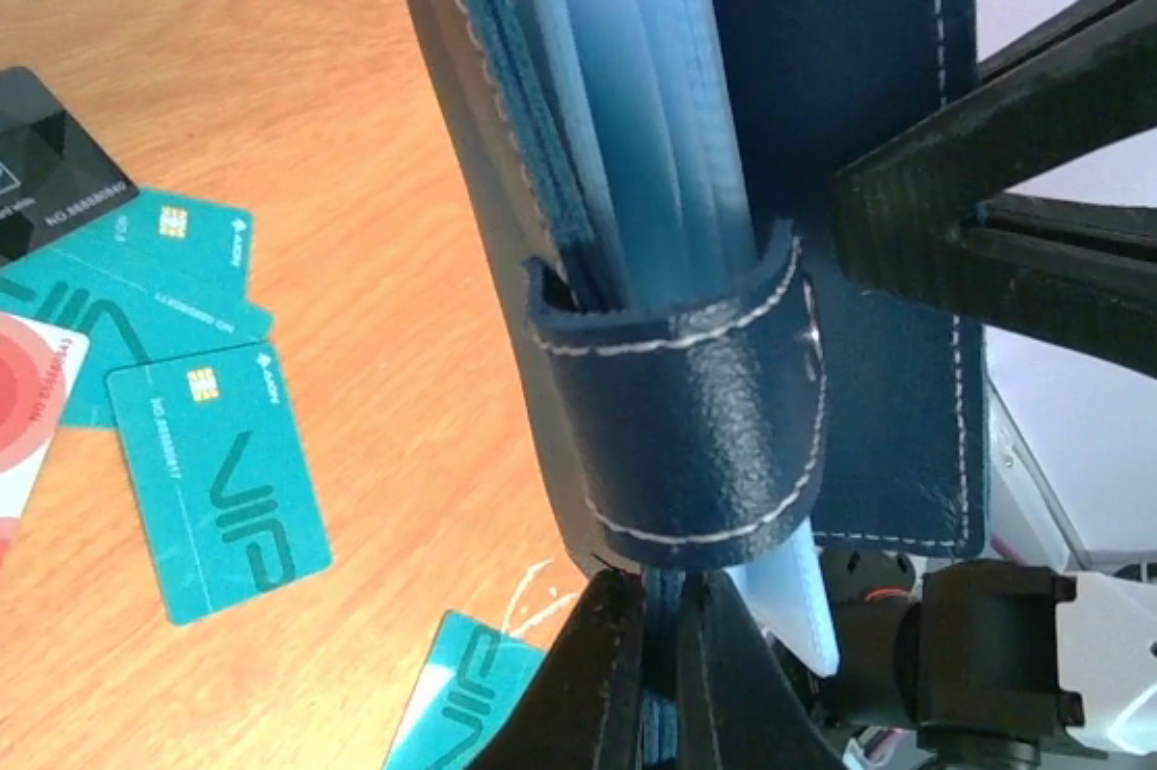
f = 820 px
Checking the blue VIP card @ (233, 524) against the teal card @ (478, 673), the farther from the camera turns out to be the teal card.
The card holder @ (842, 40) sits ninety-six millimetres from the camera.
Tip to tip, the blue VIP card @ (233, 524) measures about eighty-four millimetres.
